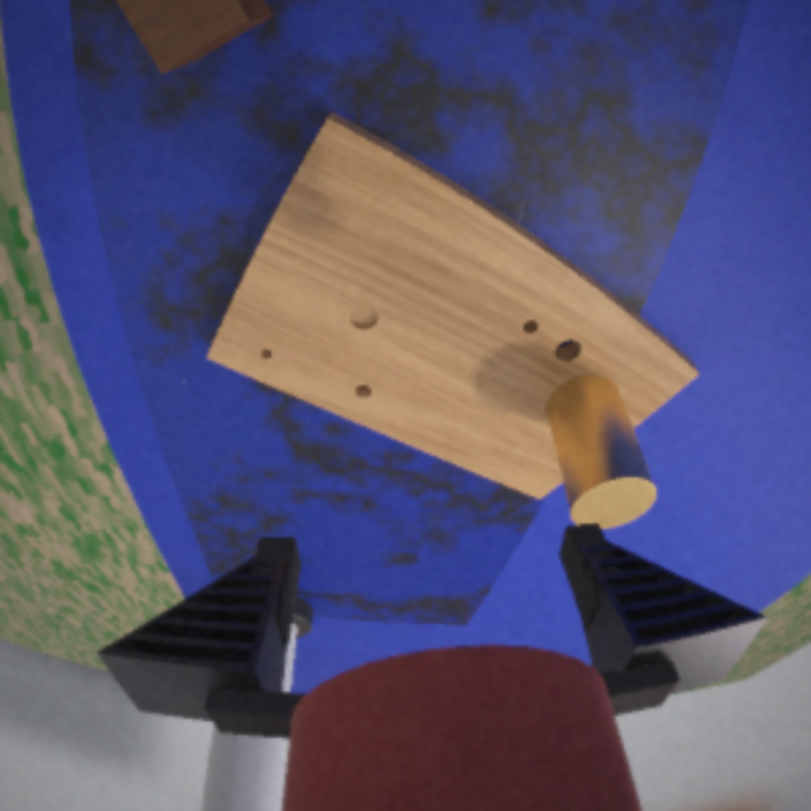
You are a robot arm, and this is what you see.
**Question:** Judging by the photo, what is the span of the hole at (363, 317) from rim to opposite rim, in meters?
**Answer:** Around 0.012 m

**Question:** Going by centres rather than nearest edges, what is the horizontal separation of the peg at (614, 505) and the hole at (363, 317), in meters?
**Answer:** Around 0.115 m

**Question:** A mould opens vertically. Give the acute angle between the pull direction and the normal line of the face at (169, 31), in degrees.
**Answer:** Around 0 degrees

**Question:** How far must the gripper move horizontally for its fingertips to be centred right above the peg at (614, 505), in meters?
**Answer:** Around 0.094 m

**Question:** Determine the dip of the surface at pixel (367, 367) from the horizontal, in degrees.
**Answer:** Around 0 degrees

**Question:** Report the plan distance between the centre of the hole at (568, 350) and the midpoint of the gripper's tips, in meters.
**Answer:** Around 0.067 m

